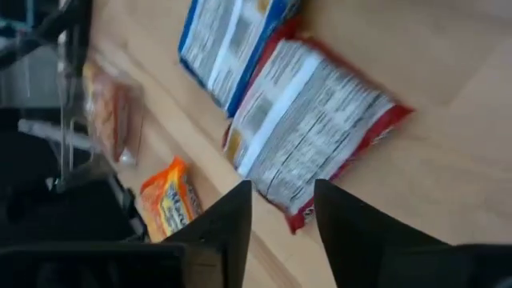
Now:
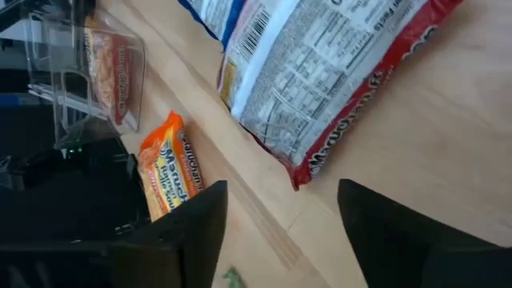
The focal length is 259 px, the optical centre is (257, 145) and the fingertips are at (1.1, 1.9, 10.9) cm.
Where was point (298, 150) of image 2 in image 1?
[294, 203]
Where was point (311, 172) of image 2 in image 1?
[305, 220]
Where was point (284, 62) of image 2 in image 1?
[284, 141]
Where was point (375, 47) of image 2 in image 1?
[351, 140]
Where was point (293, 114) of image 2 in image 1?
[292, 180]
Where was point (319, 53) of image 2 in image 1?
[311, 138]
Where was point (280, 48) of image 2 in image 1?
[281, 129]
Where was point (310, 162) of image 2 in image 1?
[305, 213]
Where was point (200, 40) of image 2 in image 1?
[200, 95]
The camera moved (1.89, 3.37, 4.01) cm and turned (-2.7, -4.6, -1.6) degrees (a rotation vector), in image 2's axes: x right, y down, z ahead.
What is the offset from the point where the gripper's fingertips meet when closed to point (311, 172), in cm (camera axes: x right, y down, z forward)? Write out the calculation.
Match in image 1: (305, 220)
Lens distortion: small
With the camera's turn undone = (305, 220) rotated by (2.7, 4.6, 1.6) degrees = (324, 210)
Parallax in y = 210 - 172 = 38 px
Pixels from centre = 210 - 145 = 65 px
Depth = (focal length × move down - pixels from centre × move ahead) / parallax = (259 × 3.37 - 65 × 4.01) / 38 = (872.83 - 260.65) / 38 = 612.18 / 38 = 16.1 cm
Right of the camera = (x - centre x) × depth / focal length = (311 - 257) × 16.1 / 259 = 3.4 cm
Down from the camera = (y - centre y) × depth / focal length = (172 - 145) × 16.1 / 259 = 1.7 cm
From the fingertips = (right, down, depth) - fingertips = (3.4, 1.7, 16.1) - (1.1, 1.9, 10.9) = (2.3, -0.2, 5.2) cm
Between the fingers? no
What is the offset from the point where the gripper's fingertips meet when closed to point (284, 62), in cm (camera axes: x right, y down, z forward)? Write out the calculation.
Match in image 1: (284, 141)
Lens distortion: small
With the camera's turn undone = (284, 141) rotated by (2.7, 4.6, 1.6) degrees = (306, 130)
Parallax in y = 130 - 62 = 68 px
Pixels from centre = 130 - 145 = -15 px
Depth = (focal length × move down - pixels from centre × move ahead) / parallax = (259 × 3.37 - (-15) × 4.01) / 68 = (872.83 - (-60.15)) / 68 = 932.98 / 68 = 13.7 cm
Right of the camera = (x - centre x) × depth / focal length = (284 - 257) × 13.7 / 259 = 1.4 cm
Down from the camera = (y - centre y) × depth / focal length = (62 - 145) × 13.7 / 259 = -4.4 cm
From the fingertips = (right, down, depth) - fingertips = (1.4, -4.4, 13.7) - (1.1, 1.9, 10.9) = (0.3, -6.3, 2.8) cm
Between the fingers? no
